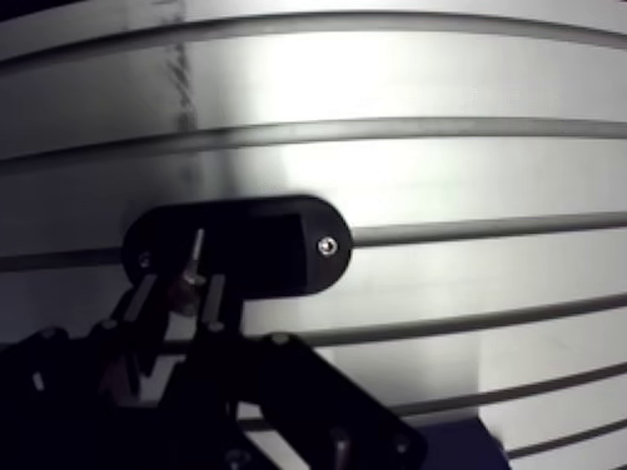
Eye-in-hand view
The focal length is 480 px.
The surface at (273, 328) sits 22.9 cm from the camera.
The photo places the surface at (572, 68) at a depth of 21.0 cm.
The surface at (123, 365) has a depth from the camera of 12.1 cm.
